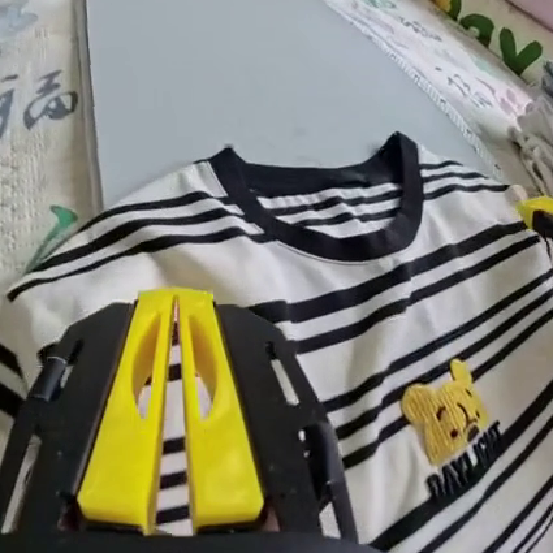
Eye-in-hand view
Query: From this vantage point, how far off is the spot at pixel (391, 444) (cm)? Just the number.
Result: 22.6
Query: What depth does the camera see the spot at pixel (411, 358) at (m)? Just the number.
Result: 0.262
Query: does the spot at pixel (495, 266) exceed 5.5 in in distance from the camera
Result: Yes
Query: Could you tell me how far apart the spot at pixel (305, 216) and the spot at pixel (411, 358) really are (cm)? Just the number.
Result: 13.6
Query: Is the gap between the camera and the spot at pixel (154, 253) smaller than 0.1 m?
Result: No
